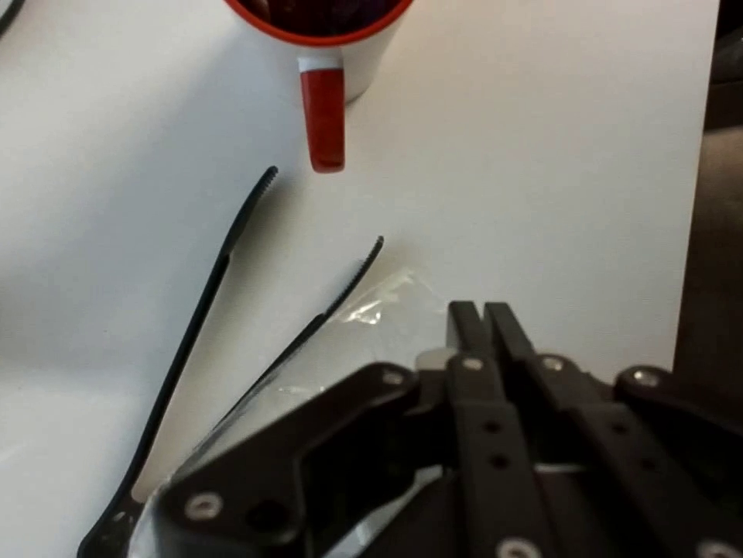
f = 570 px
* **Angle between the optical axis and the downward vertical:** 6°
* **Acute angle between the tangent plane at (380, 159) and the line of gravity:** 90°
